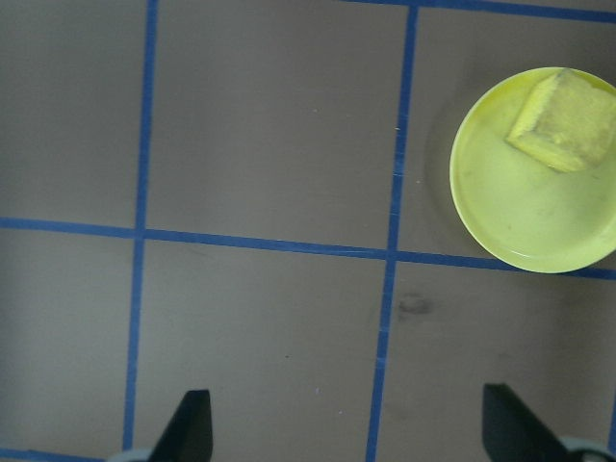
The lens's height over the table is 16.9 inches.
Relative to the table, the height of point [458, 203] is 0.6 inches.
